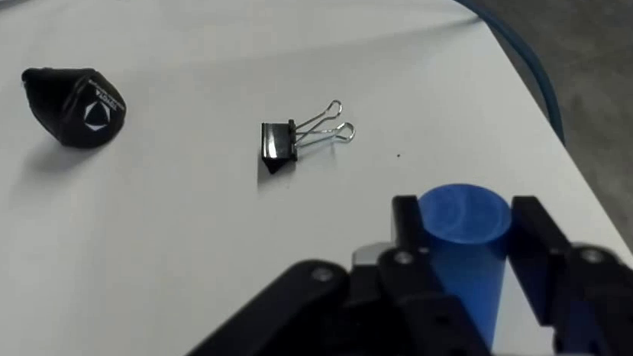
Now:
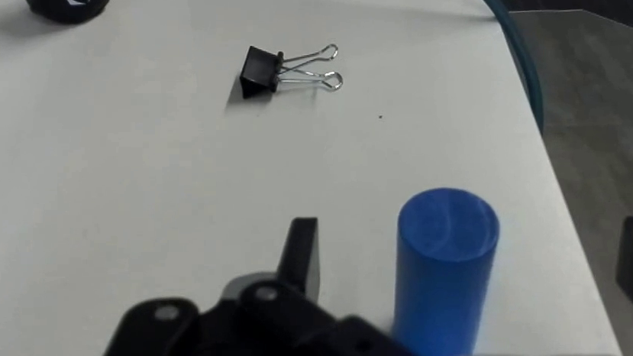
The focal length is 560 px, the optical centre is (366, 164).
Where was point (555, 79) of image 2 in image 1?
[564, 15]
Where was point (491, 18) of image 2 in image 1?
[475, 19]
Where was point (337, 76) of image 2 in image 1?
[348, 126]
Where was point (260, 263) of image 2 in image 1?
hidden
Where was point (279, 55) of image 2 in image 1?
[290, 123]
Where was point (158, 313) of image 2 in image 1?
on the gripper
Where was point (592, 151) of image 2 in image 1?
[622, 76]
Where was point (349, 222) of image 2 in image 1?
hidden
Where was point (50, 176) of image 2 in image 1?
[126, 299]
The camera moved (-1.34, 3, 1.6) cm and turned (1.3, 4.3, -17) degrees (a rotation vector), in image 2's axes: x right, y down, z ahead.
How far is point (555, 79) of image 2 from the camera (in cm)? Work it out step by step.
Same point in image 1: (564, 15)
Lens distortion: small
With the camera's turn undone = (564, 15) rotated by (-1.3, -4.3, 17) degrees = (549, 88)
Parallax in y = 88 - 79 = 9 px, too small to triangulate
Depth: about 197.4 cm
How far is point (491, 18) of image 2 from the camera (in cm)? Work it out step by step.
Same point in image 1: (475, 19)
Lens distortion: small
With the camera's turn undone = (475, 19) rotated by (-1.3, -4.3, 17) degrees = (467, 66)
Parallax in y = 66 - 18 = 48 px
Pixels from centre = 66 - 164 = -98 px
Depth = (focal length * move down - pixels from centre * move ahead) / parallax = (560 * 3 - (-98) * 1.6) / 48 = (1680 - (-156.8)) / 48 = 1836.8 / 48 = 38.3 cm
